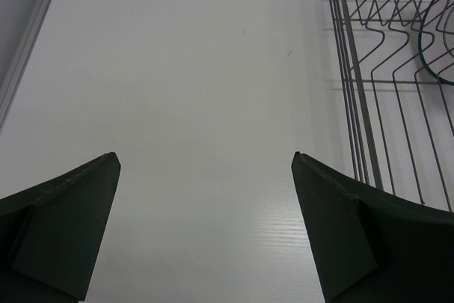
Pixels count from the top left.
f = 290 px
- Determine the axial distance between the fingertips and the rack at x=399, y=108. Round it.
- roughly 20 centimetres
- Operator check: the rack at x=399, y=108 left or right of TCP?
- right
